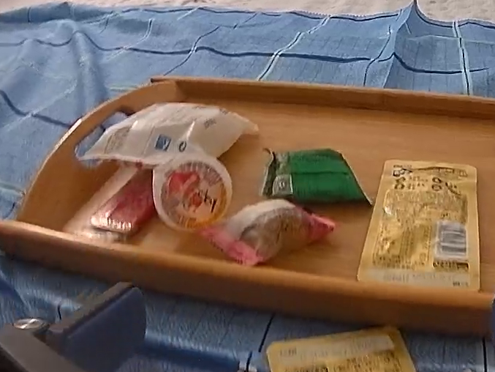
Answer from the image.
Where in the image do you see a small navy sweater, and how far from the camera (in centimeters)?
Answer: I don't see a small navy sweater.
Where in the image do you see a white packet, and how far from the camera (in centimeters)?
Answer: (171, 134), 36.0cm
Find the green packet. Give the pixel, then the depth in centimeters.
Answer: (314, 174), 34.0cm
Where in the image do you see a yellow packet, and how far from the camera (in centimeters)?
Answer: (423, 222), 31.9cm
